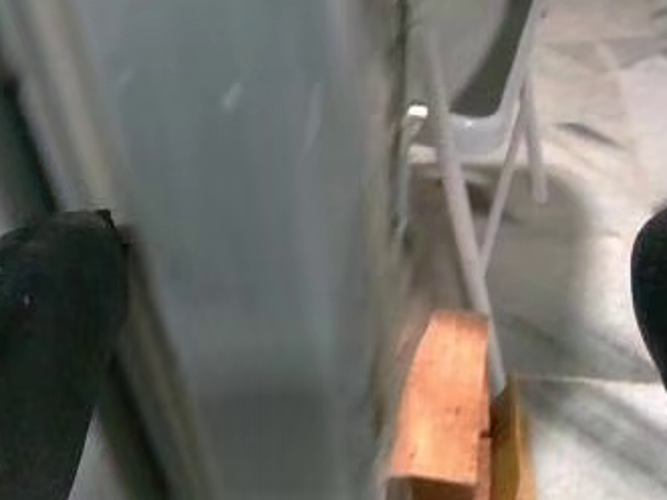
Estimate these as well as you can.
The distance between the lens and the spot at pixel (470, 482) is 0.736 m.
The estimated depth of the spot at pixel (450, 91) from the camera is 0.824 m.
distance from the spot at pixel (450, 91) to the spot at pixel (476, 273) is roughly 0.192 m
